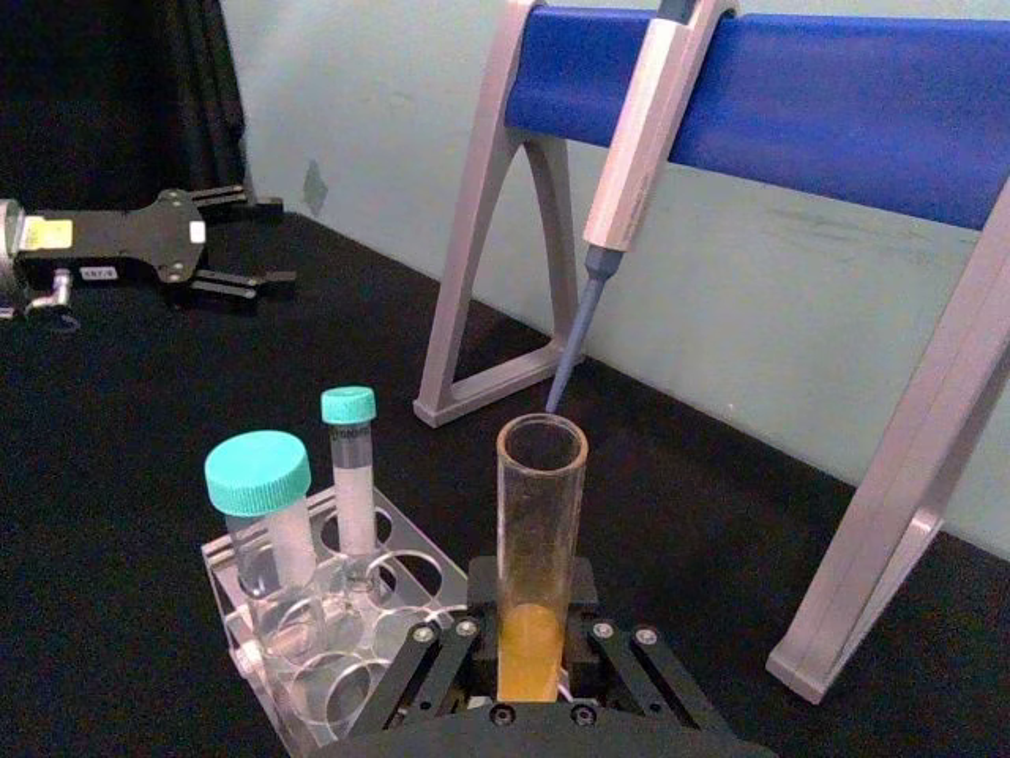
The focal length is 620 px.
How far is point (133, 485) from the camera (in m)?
0.387
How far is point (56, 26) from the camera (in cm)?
77.0
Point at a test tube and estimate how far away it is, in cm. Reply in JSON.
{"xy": [548, 501], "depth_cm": 11.8}
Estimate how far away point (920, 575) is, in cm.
34.2
